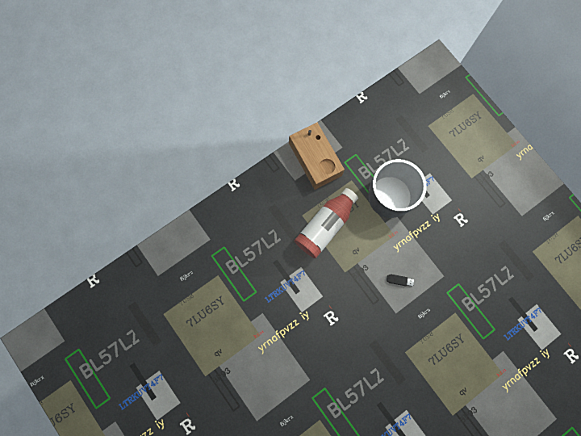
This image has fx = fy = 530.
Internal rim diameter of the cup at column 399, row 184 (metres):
0.085
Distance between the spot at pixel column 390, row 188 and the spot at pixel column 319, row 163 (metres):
0.146
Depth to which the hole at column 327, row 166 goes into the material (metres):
0.008
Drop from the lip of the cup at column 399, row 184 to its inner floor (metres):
0.076
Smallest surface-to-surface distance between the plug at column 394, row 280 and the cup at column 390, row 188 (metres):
0.104
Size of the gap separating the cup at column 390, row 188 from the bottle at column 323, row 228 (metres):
0.021
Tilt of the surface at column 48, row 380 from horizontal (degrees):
0
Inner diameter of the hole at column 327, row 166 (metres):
0.030
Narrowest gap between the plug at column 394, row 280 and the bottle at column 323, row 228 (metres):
0.120
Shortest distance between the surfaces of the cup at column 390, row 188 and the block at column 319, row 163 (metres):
0.053
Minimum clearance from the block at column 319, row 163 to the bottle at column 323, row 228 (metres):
0.029
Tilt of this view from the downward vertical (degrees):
13
